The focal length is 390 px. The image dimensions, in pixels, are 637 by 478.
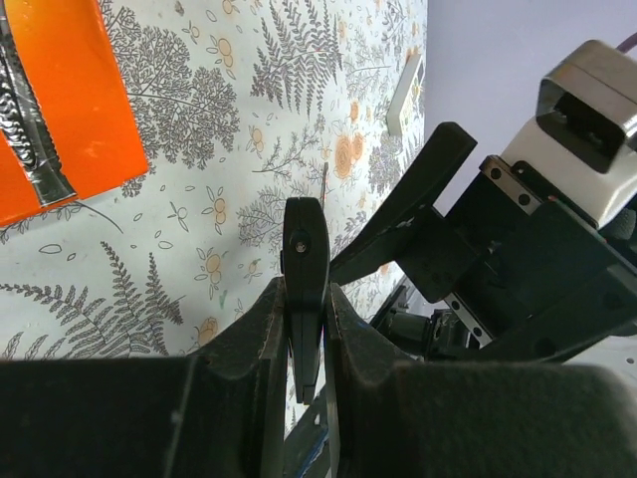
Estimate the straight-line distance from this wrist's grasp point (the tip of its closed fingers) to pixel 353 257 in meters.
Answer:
0.072

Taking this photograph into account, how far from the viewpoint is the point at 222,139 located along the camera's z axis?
0.242m

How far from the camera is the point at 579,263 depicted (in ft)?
0.572

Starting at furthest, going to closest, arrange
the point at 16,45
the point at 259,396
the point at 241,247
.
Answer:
the point at 241,247 > the point at 16,45 > the point at 259,396

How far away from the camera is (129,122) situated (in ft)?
0.515

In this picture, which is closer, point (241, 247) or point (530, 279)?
point (530, 279)

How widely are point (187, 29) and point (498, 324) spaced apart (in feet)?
0.788

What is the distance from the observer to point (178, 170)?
21.3 cm

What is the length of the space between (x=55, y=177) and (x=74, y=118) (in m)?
0.023

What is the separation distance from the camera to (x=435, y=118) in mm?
743

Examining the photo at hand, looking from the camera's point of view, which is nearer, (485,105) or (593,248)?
(593,248)

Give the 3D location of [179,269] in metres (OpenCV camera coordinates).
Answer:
(-0.074, 0.015, 0.221)

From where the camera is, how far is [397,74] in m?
0.543

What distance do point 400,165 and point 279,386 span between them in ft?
1.803

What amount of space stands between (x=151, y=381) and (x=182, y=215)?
0.198 m

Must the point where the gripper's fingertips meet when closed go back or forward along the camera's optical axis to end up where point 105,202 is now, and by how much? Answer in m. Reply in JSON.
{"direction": "forward", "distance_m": 0.027}

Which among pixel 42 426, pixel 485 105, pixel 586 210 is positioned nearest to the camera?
pixel 42 426

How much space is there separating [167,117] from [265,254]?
126 millimetres

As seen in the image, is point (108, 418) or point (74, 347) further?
point (74, 347)

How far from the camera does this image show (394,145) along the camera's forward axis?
1.849 ft

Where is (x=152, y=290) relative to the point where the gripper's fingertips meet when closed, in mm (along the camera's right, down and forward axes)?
(-82, 7, 57)

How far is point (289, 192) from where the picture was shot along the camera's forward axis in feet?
1.042

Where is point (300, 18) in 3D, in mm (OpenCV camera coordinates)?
(-8, -176, 305)

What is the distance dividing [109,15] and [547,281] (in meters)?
0.235

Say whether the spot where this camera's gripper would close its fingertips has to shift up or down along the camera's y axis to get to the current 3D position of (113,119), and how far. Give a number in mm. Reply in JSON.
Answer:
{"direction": "up", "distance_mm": 66}

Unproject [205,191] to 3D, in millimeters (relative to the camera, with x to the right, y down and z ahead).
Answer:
(-63, -30, 233)

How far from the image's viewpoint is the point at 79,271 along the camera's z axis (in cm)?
16.9
